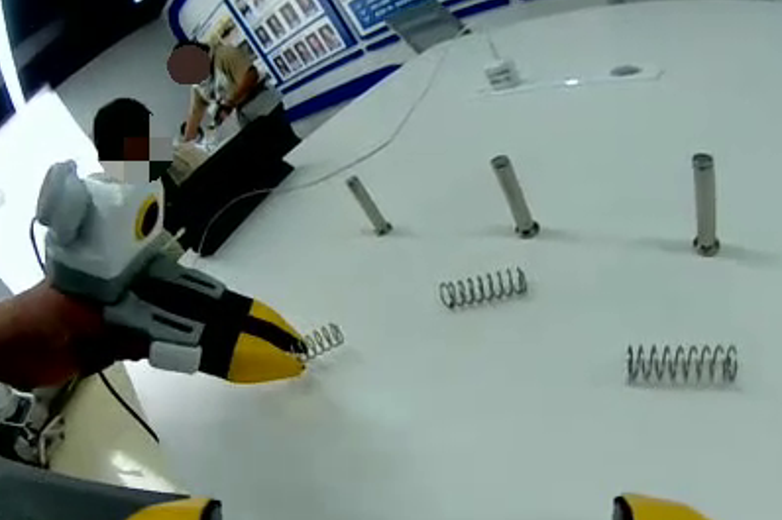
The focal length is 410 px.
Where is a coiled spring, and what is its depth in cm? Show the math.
Location: (496, 285)
Endpoints: (441, 297), (526, 279)
Span in the image = √((526 − 441)² + (297 − 279)²) = 87 px
Real span ≈ 5.3 cm
Depth = focal length × real span / span in the image = 410 × 5.3 / 87 = 25.0 cm
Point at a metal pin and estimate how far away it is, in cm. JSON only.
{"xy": [525, 226], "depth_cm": 26.3}
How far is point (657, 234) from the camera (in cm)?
21.4
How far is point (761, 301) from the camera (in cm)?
15.3
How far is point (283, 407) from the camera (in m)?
0.260
